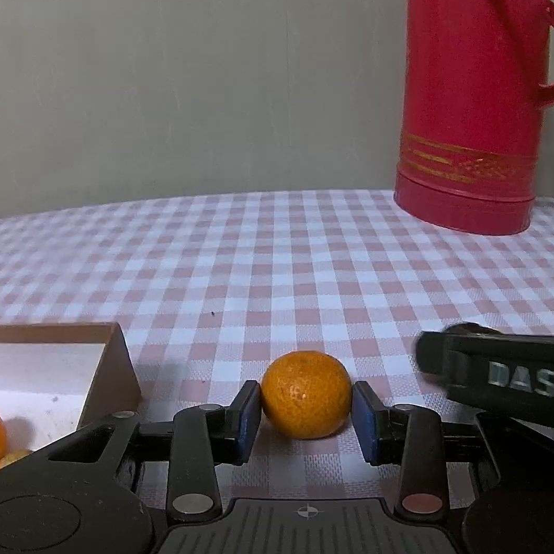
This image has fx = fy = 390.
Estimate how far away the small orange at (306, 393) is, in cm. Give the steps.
Actual span ~ 3.4 cm
Edges: (306, 350), (306, 438)
Apparent span = 438 - 350 = 88 px
Depth = focal length * actual span / apparent span = 390 * 3.4 / 88 = 15.1 cm
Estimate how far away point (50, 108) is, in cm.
37.0
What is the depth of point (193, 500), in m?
0.062
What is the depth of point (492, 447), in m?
0.077
